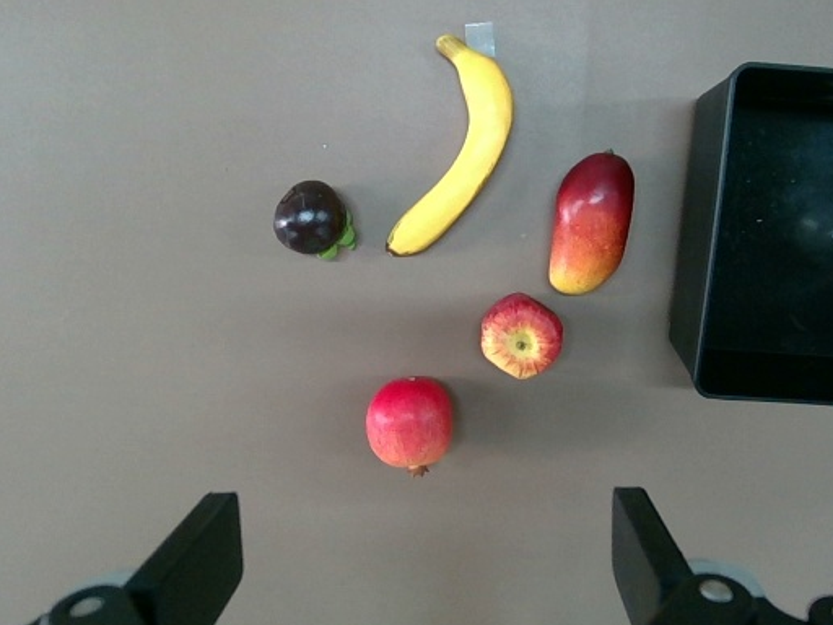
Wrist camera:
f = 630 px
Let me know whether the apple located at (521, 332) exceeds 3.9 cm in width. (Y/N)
Y
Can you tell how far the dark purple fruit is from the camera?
51.9 cm
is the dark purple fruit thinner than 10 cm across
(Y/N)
Y
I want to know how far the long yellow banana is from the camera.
53.0 cm
